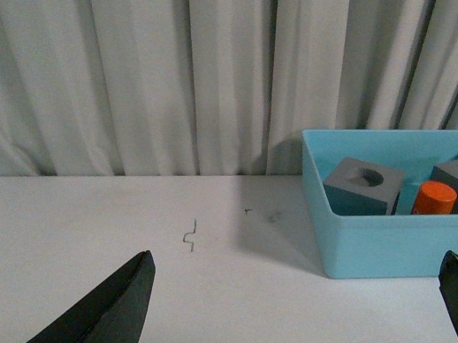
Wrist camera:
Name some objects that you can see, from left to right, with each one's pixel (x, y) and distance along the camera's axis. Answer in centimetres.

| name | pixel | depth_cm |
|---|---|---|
| gray block with hole | [354, 187] | 46.0 |
| orange cylinder | [432, 197] | 43.7 |

